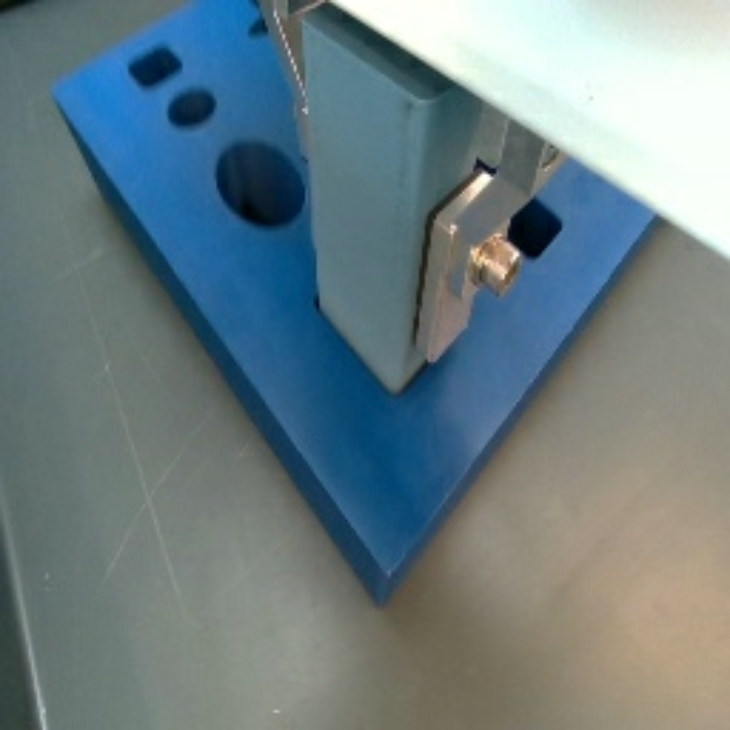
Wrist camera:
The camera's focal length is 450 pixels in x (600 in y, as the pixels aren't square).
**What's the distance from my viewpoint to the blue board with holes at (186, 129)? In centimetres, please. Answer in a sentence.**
The estimated depth of the blue board with holes at (186, 129) from the camera is 21.6 centimeters.

